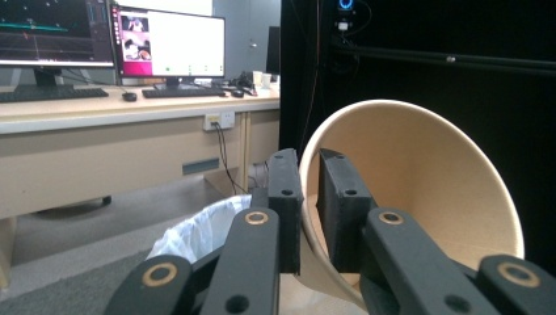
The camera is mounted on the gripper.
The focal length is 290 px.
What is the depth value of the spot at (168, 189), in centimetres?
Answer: Approx. 209.0 cm
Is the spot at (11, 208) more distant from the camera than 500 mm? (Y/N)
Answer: Y
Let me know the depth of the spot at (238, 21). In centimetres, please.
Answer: Approx. 414.2 cm
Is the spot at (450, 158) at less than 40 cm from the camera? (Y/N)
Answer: Y
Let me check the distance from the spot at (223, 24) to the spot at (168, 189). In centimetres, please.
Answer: Approx. 120.6 cm
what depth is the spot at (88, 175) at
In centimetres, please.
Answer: Approx. 127.8 cm
